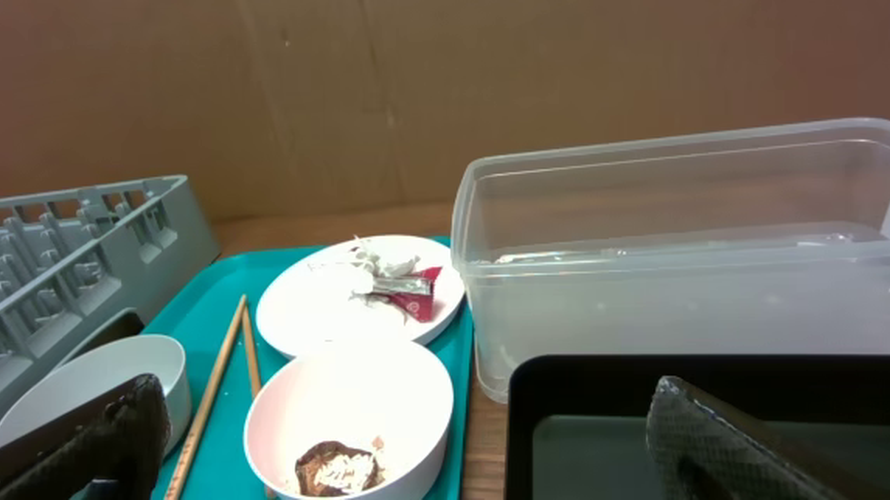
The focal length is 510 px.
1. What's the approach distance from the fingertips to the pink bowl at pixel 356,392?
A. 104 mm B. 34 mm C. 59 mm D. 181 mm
D. 181 mm
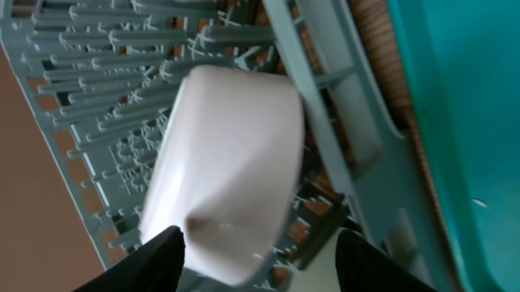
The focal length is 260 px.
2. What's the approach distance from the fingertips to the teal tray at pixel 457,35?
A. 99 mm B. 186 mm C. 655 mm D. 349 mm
A. 99 mm
